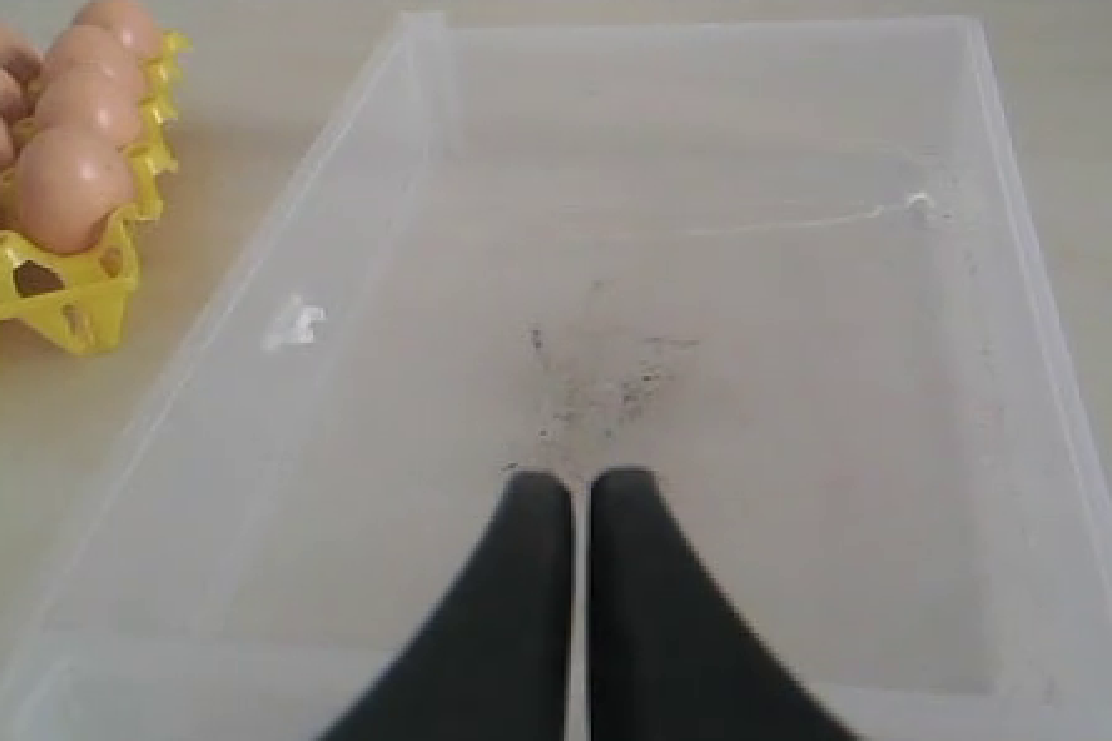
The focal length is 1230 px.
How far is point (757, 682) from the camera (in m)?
0.08
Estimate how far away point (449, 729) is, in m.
0.07
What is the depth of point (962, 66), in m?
0.50
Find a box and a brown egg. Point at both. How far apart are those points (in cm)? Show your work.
Box: pixel (730, 259), depth ≈ 47.3 cm
Brown egg: pixel (73, 176), depth ≈ 47.1 cm
Gap across the image ≈ 25.2 cm
Depth gap = 47.3 - 47.1 = 0.2 cm
Distance = √(gap across the image² + depth gap²) = √(25.2² + 0.2²) = 25.2 cm
